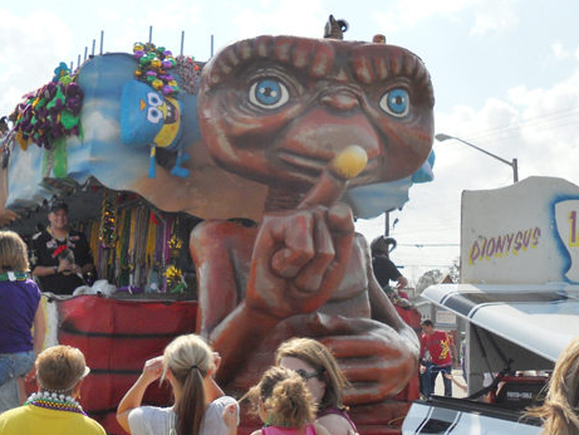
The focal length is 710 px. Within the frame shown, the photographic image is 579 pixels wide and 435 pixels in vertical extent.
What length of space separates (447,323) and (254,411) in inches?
489

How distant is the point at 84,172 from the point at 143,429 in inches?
131

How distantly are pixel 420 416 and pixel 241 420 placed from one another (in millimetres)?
1724

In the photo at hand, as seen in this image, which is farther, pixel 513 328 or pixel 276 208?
pixel 276 208

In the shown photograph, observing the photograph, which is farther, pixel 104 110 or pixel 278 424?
pixel 104 110

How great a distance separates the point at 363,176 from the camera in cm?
552

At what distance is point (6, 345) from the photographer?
12.4 feet

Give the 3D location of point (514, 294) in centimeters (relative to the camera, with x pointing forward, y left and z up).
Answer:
(399, -126, -43)

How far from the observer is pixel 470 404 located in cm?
332

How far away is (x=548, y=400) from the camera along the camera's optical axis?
127cm

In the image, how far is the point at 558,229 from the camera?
4781mm

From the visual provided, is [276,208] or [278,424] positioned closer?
[278,424]

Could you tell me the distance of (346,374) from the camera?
16.3 feet

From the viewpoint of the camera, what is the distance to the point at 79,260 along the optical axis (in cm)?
682

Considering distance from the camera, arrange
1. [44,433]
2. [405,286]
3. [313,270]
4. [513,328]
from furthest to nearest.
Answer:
1. [405,286]
2. [313,270]
3. [513,328]
4. [44,433]

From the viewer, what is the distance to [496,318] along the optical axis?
3.42 metres

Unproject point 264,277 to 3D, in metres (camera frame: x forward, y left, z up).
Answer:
(4.74, 0.17, -0.40)

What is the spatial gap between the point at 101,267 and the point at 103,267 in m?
0.06

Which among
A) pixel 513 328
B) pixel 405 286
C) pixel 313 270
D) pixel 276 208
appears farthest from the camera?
pixel 405 286

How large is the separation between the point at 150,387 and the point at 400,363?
187cm

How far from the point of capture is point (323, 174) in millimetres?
4859

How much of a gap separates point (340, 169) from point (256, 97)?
902 mm

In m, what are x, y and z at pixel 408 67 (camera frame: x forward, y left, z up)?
(5.49, -0.92, 1.16)
